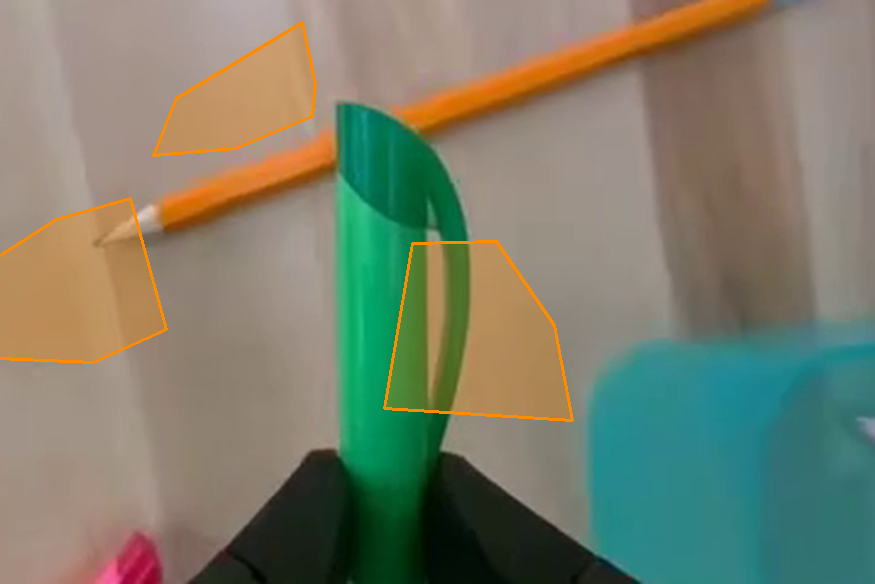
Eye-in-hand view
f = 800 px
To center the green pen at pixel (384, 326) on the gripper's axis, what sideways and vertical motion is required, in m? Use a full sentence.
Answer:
Lining the jaws up with the green pen at pixel (384, 326) requires a translation of 0.003m to the left and 0.027m up.
